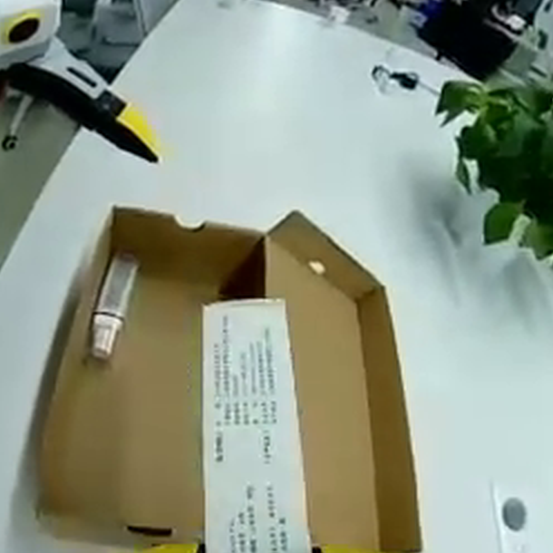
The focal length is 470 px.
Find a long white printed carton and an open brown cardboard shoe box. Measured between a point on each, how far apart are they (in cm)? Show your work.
Long white printed carton: pixel (257, 482), depth ~ 12.2 cm
Open brown cardboard shoe box: pixel (152, 415), depth ~ 40.9 cm
Gap in the image plane ~ 10.0 cm
Depth gap = 40.9 - 12.2 = 28.7 cm
Straight-line distance = sqrt(gap in the image plane**2 + depth gap**2) = sqrt(10.0**2 + 28.7**2) = 30.4 cm
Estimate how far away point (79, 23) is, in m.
1.595
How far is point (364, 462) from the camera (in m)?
0.419
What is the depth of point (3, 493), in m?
0.331
